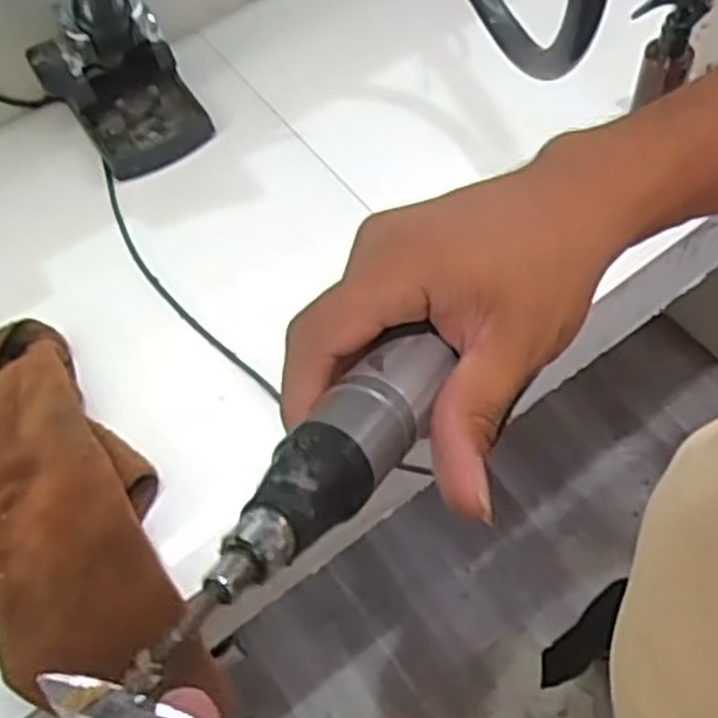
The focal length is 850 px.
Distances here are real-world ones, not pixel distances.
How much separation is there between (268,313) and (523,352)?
0.397 m

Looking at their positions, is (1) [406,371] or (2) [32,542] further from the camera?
(2) [32,542]

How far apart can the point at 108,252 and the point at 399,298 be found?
47.1 centimetres

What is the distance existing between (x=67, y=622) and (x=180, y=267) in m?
0.277

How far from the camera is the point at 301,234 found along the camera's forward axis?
70.0 cm

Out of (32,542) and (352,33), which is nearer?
(32,542)

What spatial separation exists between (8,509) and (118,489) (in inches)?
2.68

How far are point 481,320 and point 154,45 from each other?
1.705 feet

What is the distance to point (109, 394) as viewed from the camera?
24.99 inches

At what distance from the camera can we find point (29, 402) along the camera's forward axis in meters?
0.590

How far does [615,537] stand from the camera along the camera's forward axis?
134.7 centimetres

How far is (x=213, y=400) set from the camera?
625mm

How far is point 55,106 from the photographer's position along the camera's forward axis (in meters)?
0.748

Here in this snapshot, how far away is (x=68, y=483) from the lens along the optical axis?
56.8 cm

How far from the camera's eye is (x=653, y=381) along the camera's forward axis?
4.704 feet

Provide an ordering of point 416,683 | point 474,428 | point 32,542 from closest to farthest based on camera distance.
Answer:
point 474,428 < point 32,542 < point 416,683

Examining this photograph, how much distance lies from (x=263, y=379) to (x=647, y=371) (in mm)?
989

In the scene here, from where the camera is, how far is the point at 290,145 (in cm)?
73.3

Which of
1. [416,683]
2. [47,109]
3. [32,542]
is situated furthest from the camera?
[416,683]

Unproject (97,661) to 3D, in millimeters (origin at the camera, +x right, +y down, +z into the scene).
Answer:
(-157, 181, 534)

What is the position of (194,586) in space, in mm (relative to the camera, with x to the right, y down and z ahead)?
(-106, 146, 567)

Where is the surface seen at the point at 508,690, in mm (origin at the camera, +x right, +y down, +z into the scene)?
(218, 479, 1258)

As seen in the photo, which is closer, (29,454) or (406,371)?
(406,371)
